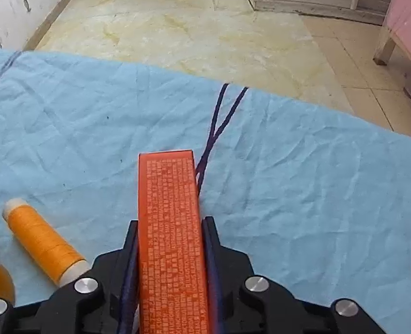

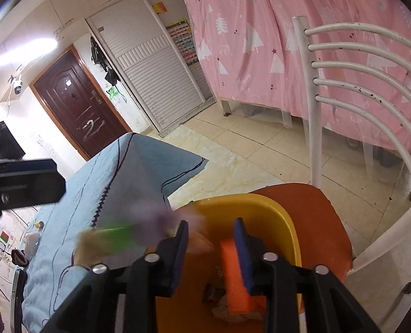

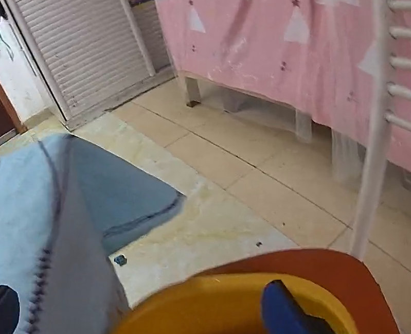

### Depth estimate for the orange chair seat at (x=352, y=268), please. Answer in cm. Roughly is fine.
48 centimeters.

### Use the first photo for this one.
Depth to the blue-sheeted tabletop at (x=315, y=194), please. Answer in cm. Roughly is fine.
15 centimeters.

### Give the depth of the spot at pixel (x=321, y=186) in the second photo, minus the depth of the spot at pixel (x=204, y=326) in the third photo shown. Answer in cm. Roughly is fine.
55 centimeters.

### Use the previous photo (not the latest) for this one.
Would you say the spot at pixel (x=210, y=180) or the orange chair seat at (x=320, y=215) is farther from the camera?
The spot at pixel (x=210, y=180).

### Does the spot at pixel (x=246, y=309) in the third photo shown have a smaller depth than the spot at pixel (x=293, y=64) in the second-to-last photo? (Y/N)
Y.

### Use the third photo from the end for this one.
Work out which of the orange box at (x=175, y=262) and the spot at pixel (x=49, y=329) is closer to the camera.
The spot at pixel (x=49, y=329).

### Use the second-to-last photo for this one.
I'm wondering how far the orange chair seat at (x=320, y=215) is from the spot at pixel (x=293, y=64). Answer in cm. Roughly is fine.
93 centimeters.

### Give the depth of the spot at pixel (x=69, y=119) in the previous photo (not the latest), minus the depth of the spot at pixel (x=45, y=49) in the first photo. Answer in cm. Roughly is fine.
44 centimeters.

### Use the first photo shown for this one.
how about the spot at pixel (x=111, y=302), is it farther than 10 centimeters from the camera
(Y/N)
N.

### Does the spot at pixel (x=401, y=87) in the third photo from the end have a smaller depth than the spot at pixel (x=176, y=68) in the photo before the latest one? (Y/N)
Y.

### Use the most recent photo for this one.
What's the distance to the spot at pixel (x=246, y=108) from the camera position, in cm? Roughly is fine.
176 centimeters.

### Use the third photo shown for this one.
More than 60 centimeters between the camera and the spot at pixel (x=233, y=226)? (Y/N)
Y.

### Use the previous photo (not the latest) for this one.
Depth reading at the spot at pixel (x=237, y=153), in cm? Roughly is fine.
137 centimeters.

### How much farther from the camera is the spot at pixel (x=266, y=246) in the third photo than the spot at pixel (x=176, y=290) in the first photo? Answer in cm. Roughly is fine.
98 centimeters.

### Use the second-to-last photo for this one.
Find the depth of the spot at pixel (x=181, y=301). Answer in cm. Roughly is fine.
25 centimeters.

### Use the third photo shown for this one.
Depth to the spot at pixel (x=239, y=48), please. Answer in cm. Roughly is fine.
139 centimeters.

